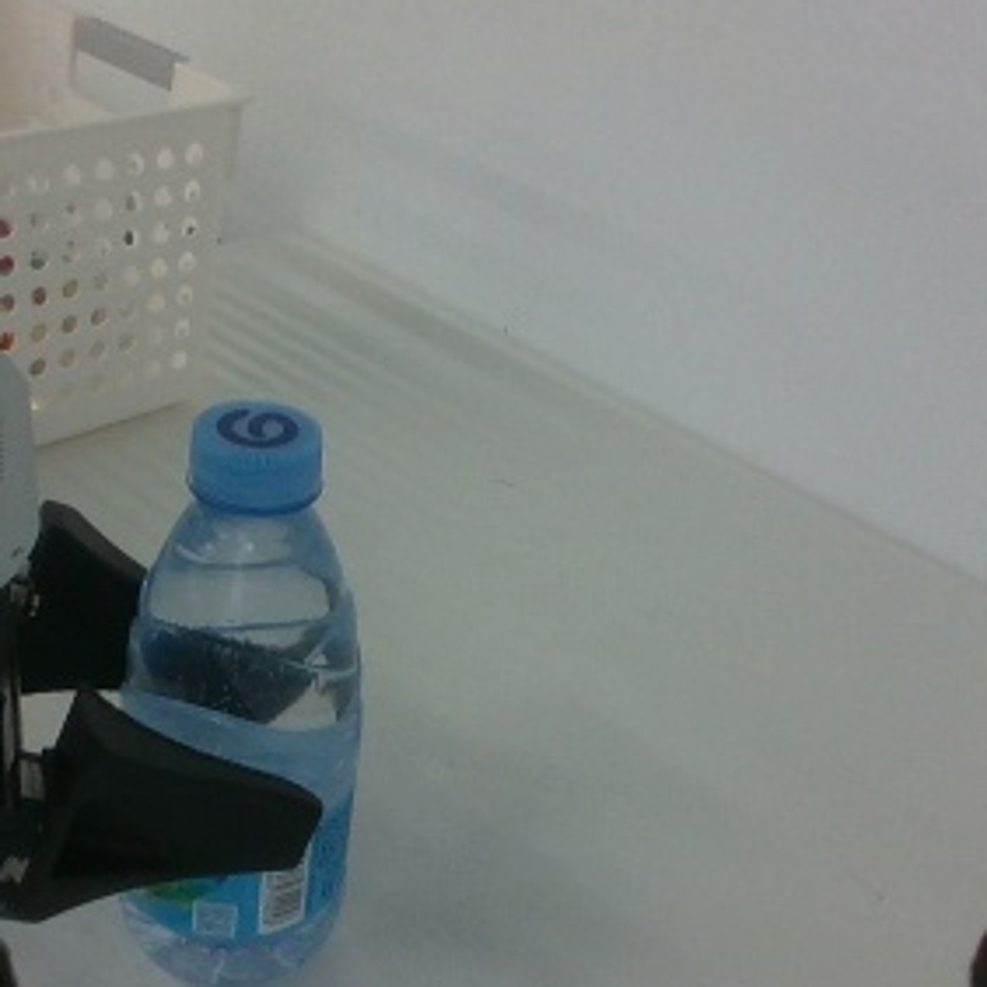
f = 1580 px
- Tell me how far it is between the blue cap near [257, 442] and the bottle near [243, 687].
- around 5.9 centimeters
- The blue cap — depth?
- around 35.8 centimeters
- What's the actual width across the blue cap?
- around 2.9 centimeters
